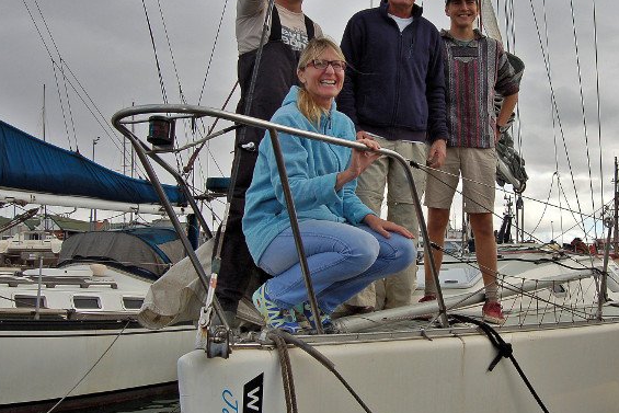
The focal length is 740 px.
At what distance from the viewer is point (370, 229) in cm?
305

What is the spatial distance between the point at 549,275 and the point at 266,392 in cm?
368

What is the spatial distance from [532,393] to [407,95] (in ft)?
5.33

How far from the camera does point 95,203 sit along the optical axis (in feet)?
38.4

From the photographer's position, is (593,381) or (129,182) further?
(129,182)

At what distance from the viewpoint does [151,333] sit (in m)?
10.7

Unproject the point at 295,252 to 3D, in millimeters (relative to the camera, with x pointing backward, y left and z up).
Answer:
(-2790, 53, -172)

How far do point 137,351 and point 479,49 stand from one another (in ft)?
24.1

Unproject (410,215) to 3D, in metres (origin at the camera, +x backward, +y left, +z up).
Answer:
(-3.96, -0.54, -0.05)

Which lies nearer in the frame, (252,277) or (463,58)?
(252,277)

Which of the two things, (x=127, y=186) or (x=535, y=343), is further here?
(x=127, y=186)

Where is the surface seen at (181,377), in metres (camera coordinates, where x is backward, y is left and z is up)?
(-2.37, 0.40, -0.54)

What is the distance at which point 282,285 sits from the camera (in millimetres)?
2856

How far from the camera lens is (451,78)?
4441 mm

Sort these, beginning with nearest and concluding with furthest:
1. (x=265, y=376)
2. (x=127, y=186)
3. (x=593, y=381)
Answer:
(x=265, y=376) < (x=593, y=381) < (x=127, y=186)

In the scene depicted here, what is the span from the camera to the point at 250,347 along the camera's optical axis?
2373mm

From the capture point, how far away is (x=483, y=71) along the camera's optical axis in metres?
4.46

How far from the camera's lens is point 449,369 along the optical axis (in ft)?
9.59

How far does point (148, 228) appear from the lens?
1331cm

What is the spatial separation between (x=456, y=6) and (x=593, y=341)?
2.11 m

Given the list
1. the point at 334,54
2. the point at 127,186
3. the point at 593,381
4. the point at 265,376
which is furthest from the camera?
the point at 127,186

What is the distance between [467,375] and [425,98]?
165cm

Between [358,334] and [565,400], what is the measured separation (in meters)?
1.54
